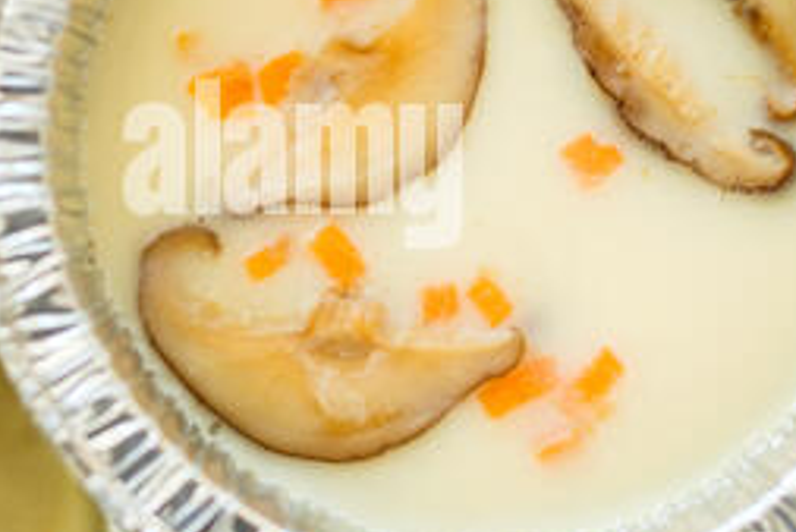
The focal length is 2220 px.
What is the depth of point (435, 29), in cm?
19.7
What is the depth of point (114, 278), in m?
0.196
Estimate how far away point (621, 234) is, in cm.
19.9
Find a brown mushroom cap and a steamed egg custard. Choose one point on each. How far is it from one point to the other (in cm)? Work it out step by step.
Brown mushroom cap: at (306, 360), depth ~ 19.4 cm
Steamed egg custard: at (552, 171), depth ~ 19.8 cm
Difference in the image plane ~ 2.7 cm
Depth difference = 19.8 - 19.4 = 0.4 cm
Total distance = sqrt(difference in the image plane**2 + depth difference**2) = sqrt(2.7**2 + 0.4**2) = 2.7 cm
